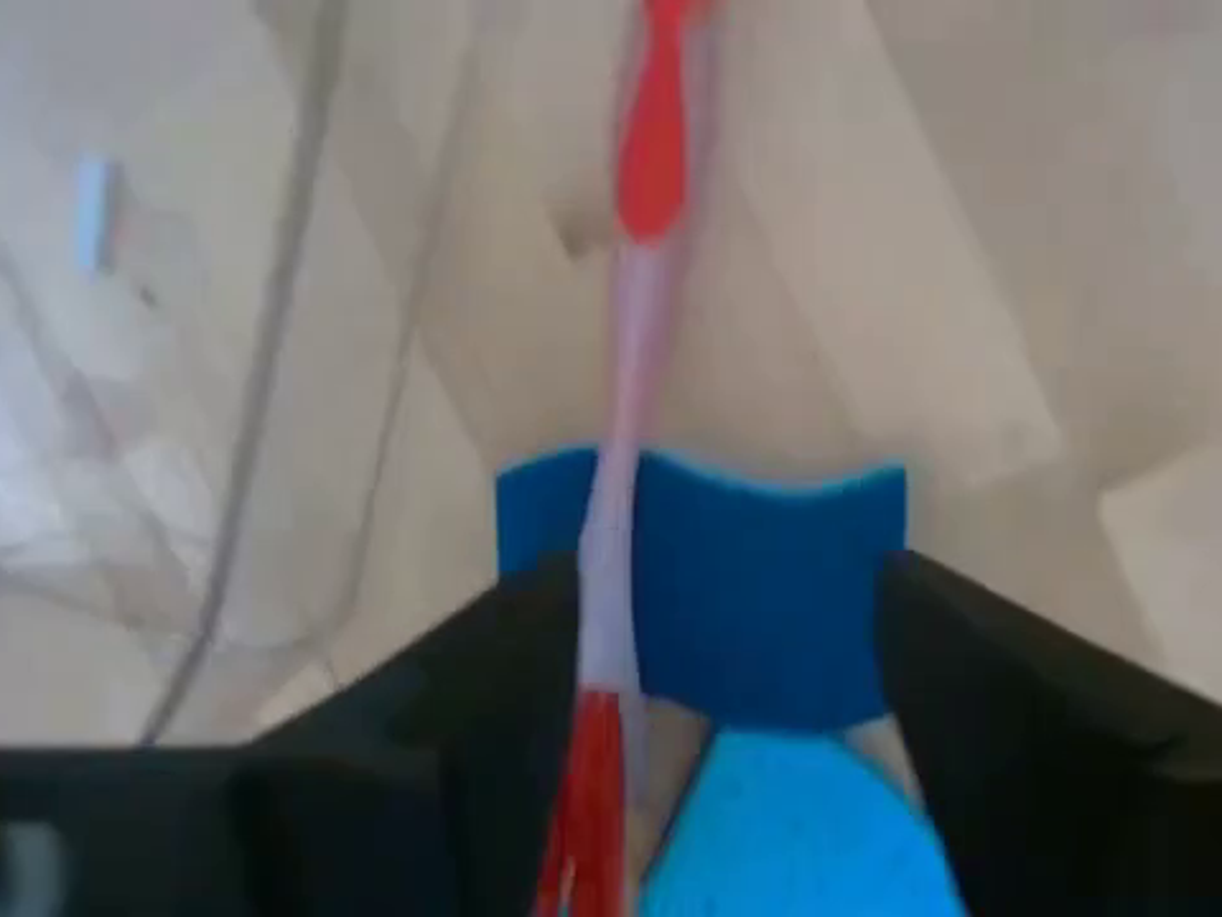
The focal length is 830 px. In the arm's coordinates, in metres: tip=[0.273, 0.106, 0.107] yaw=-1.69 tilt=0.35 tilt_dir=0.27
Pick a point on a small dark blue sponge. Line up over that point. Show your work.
Small dark blue sponge: at (752, 599)
Spot straight below the gripper: (751, 517)
Offset right in the picture ~ 0.001 m
Offset up in the picture ~ -0.021 m
Picture right, in the arm's axes = (cos(yaw), sin(yaw)) = (cos(-1.69), sin(-1.69)) = (-0.119, -0.993)
Picture up, in the arm's axes = (-sin(yaw), cos(yaw)) = (0.993, -0.119)
Move = offset right * picture right + offset up * picture up = 0.001 * (-0.119, -0.993) + (-0.021) * (0.993, -0.119) = (-0.021, 0.002) m
Goal = tip + move = (0.273, 0.106) + (-0.021, 0.002) = (0.252, 0.108) m
Distance to move = sqrt((-0.021)**2 + 0.002**2) = 0.021 m
Lined up already (within 0.02 m)? 0.021 >= 0.02, so no
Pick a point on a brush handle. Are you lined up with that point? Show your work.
Brush handle: at (604, 635)
Spot straight below the gripper: (751, 517)
Offset right in the picture ~ -0.036 m
Offset up in the picture ~ -0.029 m
Picture right, in the arm's axes = (cos(yaw), sin(yaw)) = (cos(-1.69), sin(-1.69)) = (-0.119, -0.993)
Picture up, in the arm's axes = (-sin(yaw), cos(yaw)) = (0.993, -0.119)
Move = offset right * picture right + offset up * picture up = -0.036 * (-0.119, -0.993) + (-0.029) * (0.993, -0.119) = (-0.025, 0.039) m
Goal = tip + move = (0.273, 0.106) + (-0.025, 0.039) = (0.248, 0.145) m
Distance to move = sqrt((-0.025)**2 + 0.039**2) = 0.046 m
Lined up (within 0.02 m)? 0.046 >= 0.02, so no
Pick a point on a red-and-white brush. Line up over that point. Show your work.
Red-and-white brush: at (619, 510)
Spot straight below the gripper: (751, 517)
Offset right in the picture ~ -0.032 m
Offset up in the picture ~ 0.001 m
Picture right, in the arm's axes = (cos(yaw), sin(yaw)) = (cos(-1.69), sin(-1.69)) = (-0.119, -0.993)
Picture up, in the arm's axes = (-sin(yaw), cos(yaw)) = (0.993, -0.119)
Move = offset right * picture right + offset up * picture up = -0.032 * (-0.119, -0.993) + 0.001 * (0.993, -0.119) = (0.005, 0.032) m
Goal = tip + move = (0.273, 0.106) + (0.005, 0.032) = (0.278, 0.138) m
Distance to move = sqrt(0.005**2 + 0.032**2) = 0.032 m
Lined up already (within 0.02 m)? 0.032 >= 0.02, so no
